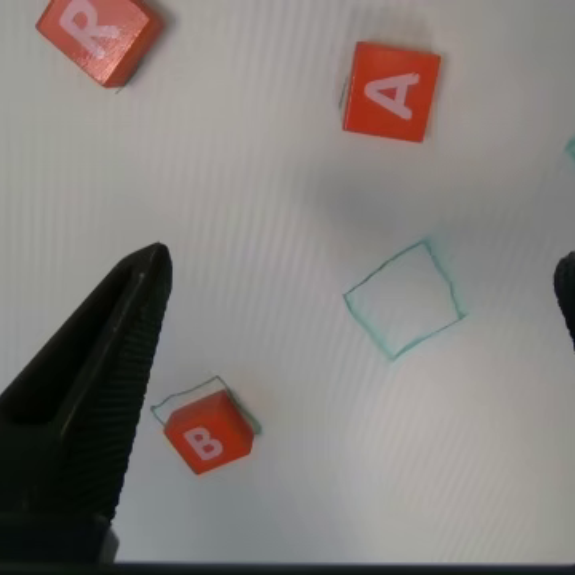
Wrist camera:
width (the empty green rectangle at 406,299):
4.3 cm
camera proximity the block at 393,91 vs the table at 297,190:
The block
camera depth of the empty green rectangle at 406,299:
22.4 cm
